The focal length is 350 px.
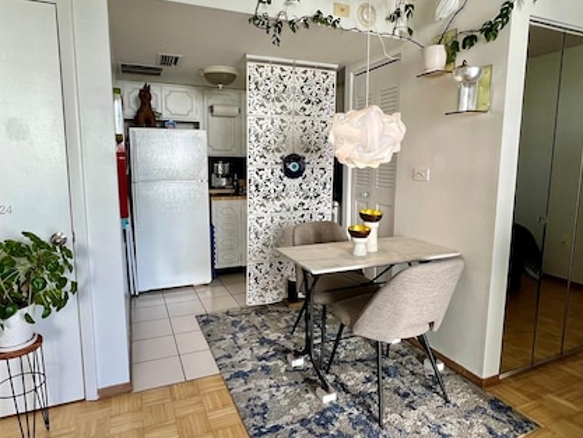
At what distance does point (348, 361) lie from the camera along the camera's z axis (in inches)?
94.5

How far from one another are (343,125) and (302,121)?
4.58 ft

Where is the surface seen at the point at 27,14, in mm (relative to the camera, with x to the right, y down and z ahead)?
(-1265, -978, 1624)

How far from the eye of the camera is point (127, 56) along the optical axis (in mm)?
2910

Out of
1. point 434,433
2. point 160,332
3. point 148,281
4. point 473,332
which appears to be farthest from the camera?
point 148,281

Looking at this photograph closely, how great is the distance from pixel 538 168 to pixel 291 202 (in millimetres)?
1859

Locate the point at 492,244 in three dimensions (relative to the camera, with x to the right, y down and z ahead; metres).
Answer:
(1.11, 0.14, 2.02)

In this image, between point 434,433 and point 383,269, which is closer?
point 434,433

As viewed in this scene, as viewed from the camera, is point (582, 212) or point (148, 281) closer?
point (582, 212)

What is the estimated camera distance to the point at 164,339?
2700 millimetres

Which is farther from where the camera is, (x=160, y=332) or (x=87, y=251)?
(x=160, y=332)

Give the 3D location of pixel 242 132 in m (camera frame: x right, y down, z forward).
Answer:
(-0.61, -1.08, 4.33)

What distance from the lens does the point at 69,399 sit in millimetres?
1952

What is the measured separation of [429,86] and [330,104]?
3.58 feet

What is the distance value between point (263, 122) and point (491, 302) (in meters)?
2.14

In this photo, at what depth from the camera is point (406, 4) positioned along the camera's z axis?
242cm

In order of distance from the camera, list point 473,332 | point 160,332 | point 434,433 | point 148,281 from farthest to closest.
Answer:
point 148,281 → point 160,332 → point 473,332 → point 434,433

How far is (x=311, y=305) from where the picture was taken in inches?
82.0

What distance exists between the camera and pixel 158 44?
2591 mm

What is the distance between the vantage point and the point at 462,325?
2.25 m

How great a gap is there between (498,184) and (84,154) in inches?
87.1

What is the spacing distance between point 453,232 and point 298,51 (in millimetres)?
1801

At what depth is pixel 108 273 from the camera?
1.94 m
